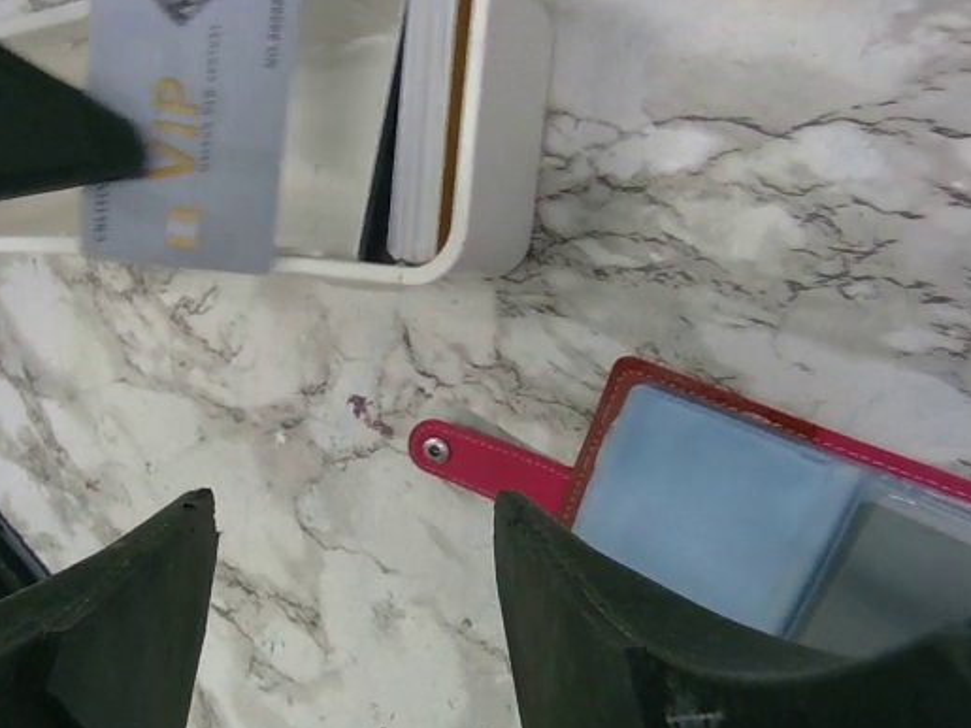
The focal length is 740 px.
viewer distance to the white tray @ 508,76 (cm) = 20
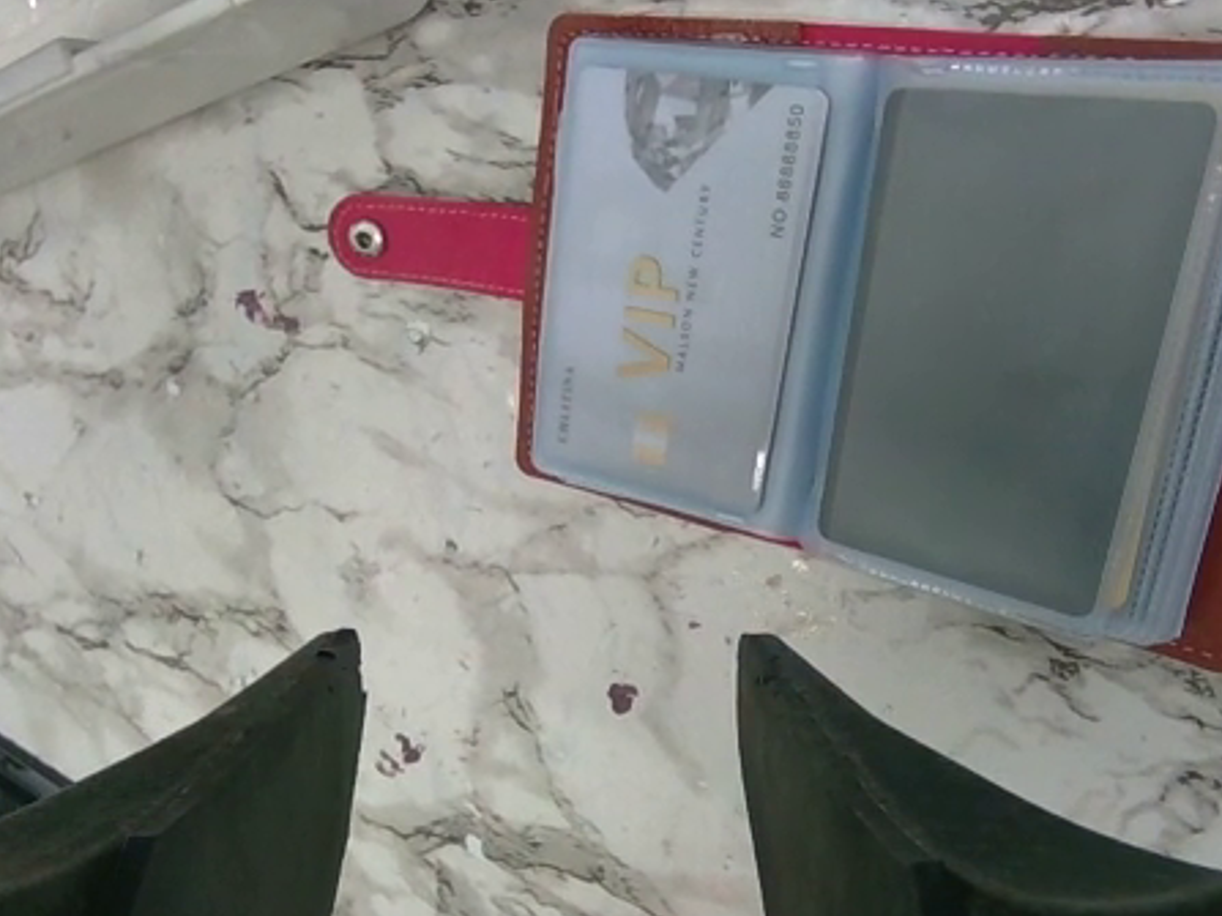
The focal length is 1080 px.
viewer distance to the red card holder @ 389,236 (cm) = 26
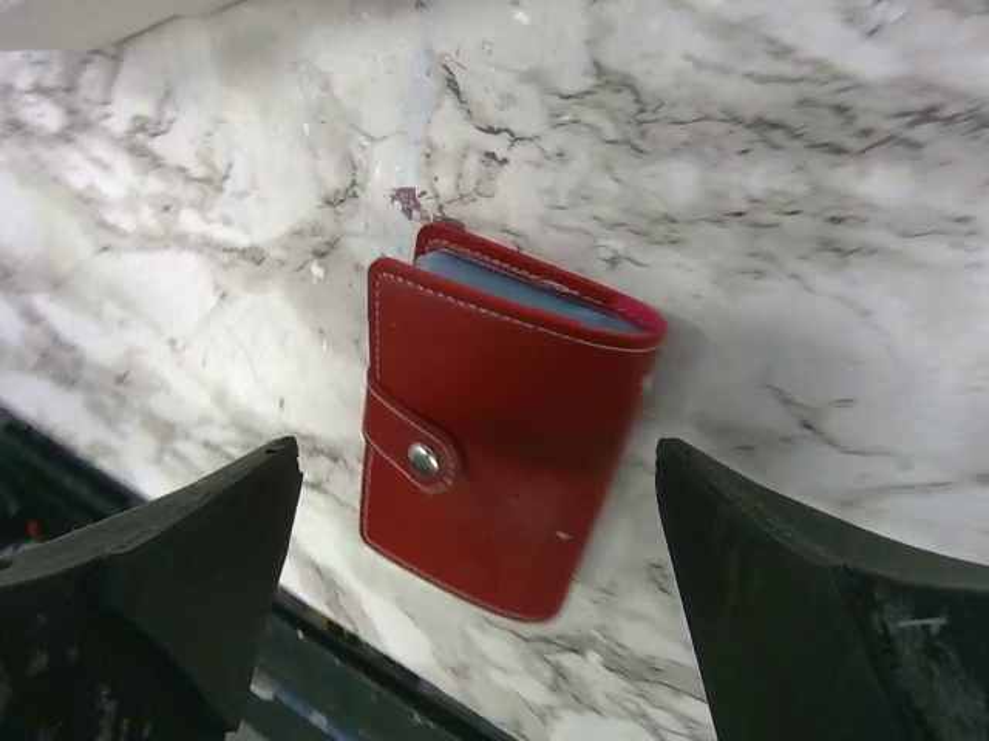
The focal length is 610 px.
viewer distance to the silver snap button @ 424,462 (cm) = 17
